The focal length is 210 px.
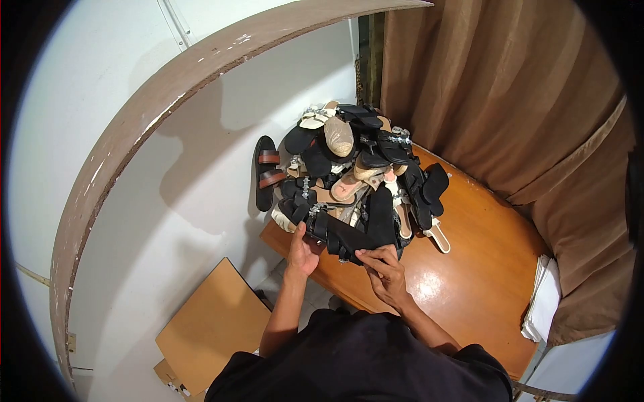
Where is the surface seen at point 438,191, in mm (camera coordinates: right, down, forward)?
(449, -27, 747)

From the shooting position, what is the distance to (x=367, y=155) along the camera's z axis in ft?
1.980

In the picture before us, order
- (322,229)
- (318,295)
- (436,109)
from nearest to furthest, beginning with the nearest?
(322,229) → (436,109) → (318,295)

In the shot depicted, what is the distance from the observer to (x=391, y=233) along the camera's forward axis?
70.2 cm

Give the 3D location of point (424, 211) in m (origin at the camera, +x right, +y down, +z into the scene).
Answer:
(0.355, 0.045, 0.695)

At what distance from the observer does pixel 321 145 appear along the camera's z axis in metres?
0.692

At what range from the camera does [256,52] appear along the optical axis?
0.522ft

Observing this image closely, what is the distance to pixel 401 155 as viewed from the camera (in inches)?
23.02

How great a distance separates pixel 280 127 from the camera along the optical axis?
69.6cm

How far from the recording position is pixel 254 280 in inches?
51.24

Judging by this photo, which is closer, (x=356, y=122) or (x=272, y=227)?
(x=356, y=122)

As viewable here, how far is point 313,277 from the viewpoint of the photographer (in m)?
0.761

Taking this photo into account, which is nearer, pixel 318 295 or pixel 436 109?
pixel 436 109

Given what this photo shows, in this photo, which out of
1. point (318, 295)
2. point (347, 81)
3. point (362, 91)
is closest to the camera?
point (347, 81)

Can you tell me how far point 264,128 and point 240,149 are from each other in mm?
108

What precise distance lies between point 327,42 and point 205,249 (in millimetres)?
925

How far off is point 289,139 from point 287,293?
49.8 cm

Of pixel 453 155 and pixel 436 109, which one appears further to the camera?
pixel 453 155

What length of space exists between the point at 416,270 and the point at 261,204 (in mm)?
625

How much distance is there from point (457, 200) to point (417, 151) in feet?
1.001

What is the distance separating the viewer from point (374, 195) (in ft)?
2.447

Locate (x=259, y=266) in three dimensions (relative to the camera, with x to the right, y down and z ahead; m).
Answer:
(-0.449, 0.452, 1.271)

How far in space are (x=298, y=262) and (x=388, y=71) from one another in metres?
0.754
